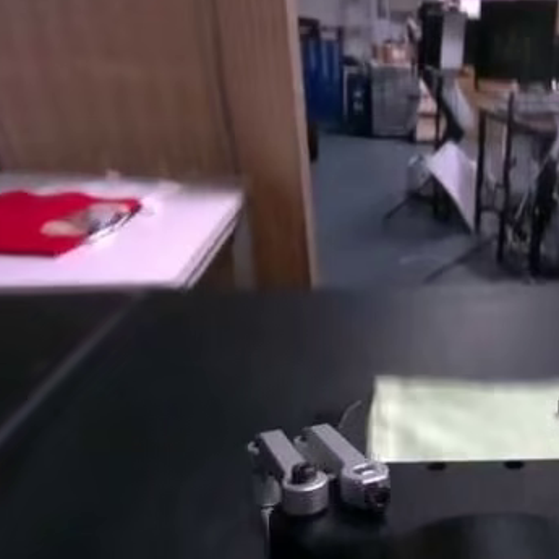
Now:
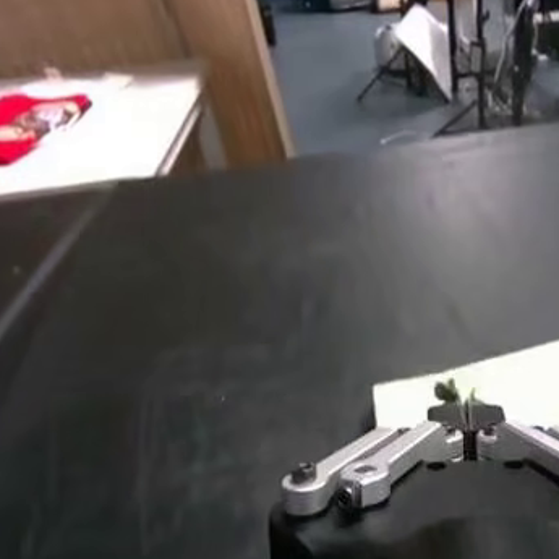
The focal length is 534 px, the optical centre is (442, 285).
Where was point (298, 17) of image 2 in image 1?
[341, 138]
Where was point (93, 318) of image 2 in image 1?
[99, 428]
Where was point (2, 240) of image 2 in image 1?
[30, 333]
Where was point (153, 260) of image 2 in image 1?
[168, 373]
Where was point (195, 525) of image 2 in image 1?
out of view
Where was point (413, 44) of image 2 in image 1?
[443, 176]
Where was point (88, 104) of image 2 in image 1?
[138, 208]
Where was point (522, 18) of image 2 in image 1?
[546, 168]
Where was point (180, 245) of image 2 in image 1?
[197, 361]
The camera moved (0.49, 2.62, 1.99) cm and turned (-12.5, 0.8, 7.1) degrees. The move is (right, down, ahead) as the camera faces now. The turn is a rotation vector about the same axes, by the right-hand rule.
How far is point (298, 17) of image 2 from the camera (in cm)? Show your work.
Match in image 1: (341, 138)
Lens distortion: small
With the camera's turn undone = (341, 138) rotated by (12.5, -0.8, -7.1) degrees = (297, 18)
Disparity in x = 297 - 298 = -1 px, too small to triangulate
Estimated depth ~ 563.9 cm
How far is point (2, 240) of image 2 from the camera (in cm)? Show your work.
Match in image 1: (30, 333)
Lens distortion: too large to triangulate
Estimated depth ~ 49.1 cm
